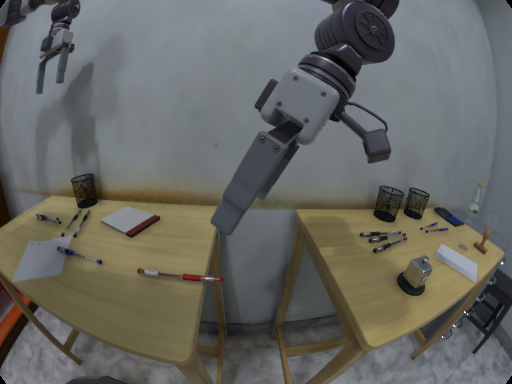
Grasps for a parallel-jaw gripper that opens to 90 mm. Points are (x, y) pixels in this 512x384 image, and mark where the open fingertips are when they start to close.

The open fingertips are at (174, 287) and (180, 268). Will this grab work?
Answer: Yes

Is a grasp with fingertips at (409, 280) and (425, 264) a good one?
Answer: Yes

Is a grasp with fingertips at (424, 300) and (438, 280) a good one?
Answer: No

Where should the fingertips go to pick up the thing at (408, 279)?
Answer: [[401, 267], [434, 276]]

